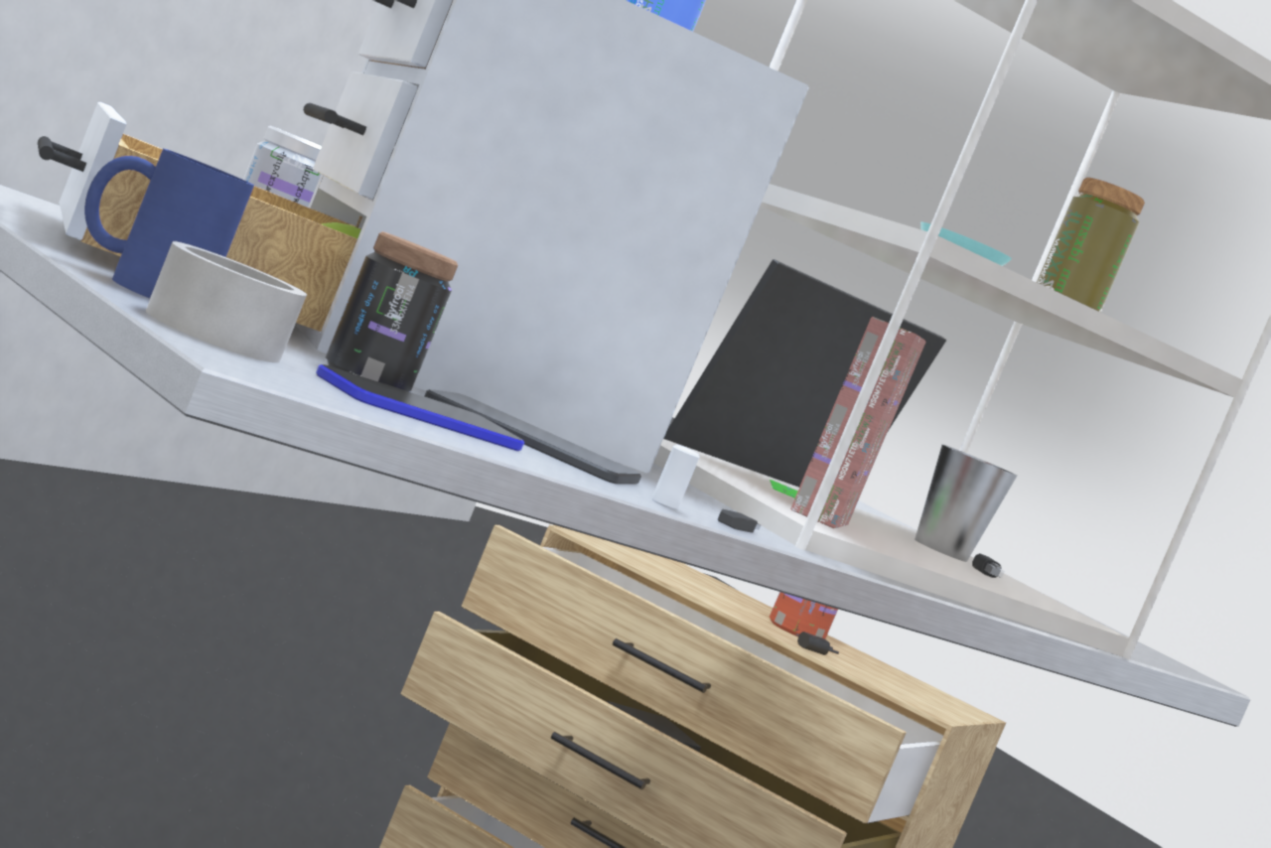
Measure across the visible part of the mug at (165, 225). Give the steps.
Actual size ≈ 10.4 cm
Opposite edges: (87, 194), (228, 251)
Size in pixels = √((228 − 87)² + (251 − 194)²) = 152 px
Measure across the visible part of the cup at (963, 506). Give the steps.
Actual size ≈ 6.0 cm
Opposite edges: (929, 492), (991, 518)
Size in pixels = √((991 − 929)² + (518 − 492)²) = 67 px
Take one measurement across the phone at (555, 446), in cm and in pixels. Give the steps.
Actual size ≈ 16.7 cm
Opposite edges: (427, 390), (637, 483)
Size in pixels = √((637 − 427)² + (483 − 390)²) = 230 px
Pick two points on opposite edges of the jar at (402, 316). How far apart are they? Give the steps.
Actual size ≈ 6.4 cm
Opposite edges: (349, 295), (435, 330)
Size in pixels = √((435 − 349)² + (330 − 295)²) = 93 px
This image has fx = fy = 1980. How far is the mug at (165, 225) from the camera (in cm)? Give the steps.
Depth = focal length × actual size / size in pixels = 1980 × 10.4 / 152 = 135.5 cm
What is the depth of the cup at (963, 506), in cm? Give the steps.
Depth = focal length × actual size / size in pixels = 1980 × 6.0 / 67 = 177.3 cm
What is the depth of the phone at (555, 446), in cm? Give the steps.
Depth = focal length × actual size / size in pixels = 1980 × 16.7 / 230 = 143.8 cm
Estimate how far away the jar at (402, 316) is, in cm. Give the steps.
Depth = focal length × actual size / size in pixels = 1980 × 6.4 / 93 = 136.3 cm
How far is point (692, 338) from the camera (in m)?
1.567
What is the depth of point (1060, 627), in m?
1.644
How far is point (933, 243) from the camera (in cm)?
147.1
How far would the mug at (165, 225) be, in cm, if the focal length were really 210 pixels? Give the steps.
Depth = focal length × actual size / size in pixels = 210 × 10.4 / 152 = 14.4 cm
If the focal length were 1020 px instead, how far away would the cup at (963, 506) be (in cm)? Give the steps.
Depth = focal length × actual size / size in pixels = 1020 × 6.0 / 67 = 91.3 cm
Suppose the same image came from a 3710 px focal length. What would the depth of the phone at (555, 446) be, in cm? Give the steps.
Depth = focal length × actual size / size in pixels = 3710 × 16.7 / 230 = 269.4 cm
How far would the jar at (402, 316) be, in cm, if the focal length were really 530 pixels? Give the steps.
Depth = focal length × actual size / size in pixels = 530 × 6.4 / 93 = 36.5 cm
